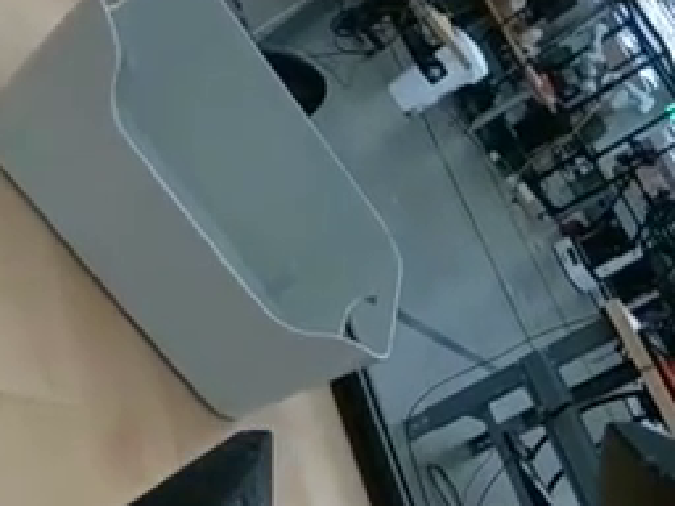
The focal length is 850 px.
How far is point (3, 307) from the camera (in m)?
0.313
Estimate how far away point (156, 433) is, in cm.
35.3
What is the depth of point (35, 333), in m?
0.319
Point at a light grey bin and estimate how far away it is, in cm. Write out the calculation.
Pixel: (141, 185)
Edges: (62, 22), (352, 370)
Size in pixels = sqrt((352 - 62)^2 + (370 - 22)^2) = 453 px
Actual size ≈ 18.4 cm
Distance = focal length * actual size / size in pixels = 850 * 18.4 / 453 = 34.5 cm
